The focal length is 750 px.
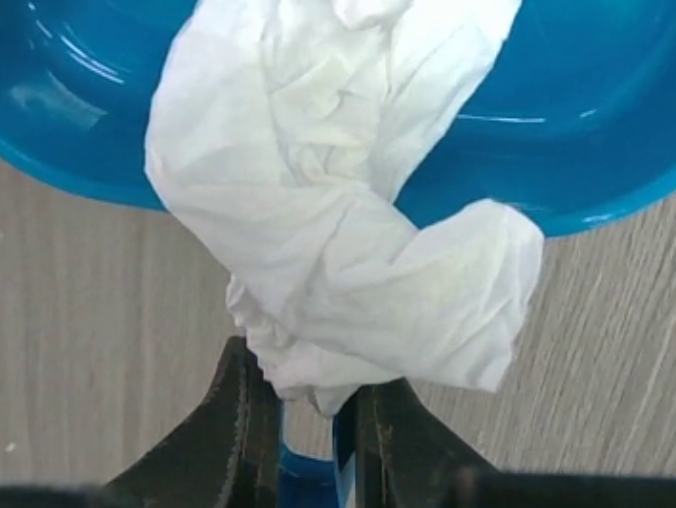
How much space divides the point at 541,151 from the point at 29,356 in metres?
0.27

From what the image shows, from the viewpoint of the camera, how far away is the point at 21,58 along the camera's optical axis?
110 mm

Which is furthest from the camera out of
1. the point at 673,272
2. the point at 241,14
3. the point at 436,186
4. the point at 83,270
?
the point at 83,270

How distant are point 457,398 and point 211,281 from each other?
0.10 meters

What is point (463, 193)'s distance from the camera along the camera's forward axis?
4.14 inches

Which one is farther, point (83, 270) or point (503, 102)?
point (83, 270)

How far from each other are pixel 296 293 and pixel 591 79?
0.05 meters

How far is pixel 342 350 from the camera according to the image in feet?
0.32

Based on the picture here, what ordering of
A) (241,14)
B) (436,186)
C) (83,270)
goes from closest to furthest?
1. (241,14)
2. (436,186)
3. (83,270)

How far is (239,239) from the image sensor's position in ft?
0.29

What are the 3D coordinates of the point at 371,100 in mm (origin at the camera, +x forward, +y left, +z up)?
(91, -4, 19)

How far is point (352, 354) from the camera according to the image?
98 millimetres

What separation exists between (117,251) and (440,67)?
21.8 centimetres

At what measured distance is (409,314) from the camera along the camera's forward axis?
0.303ft

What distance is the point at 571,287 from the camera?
26.4 cm

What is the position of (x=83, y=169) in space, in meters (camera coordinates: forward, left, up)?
(0.104, 0.035, 0.012)

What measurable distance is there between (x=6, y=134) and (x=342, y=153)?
47mm

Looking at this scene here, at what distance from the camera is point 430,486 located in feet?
0.25

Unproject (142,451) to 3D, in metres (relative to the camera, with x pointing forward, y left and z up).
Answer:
(0.324, 0.085, -0.086)

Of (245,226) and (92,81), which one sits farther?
(92,81)

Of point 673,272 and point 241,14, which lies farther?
point 673,272

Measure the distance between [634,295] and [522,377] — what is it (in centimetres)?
5.1

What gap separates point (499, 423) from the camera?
0.950 feet
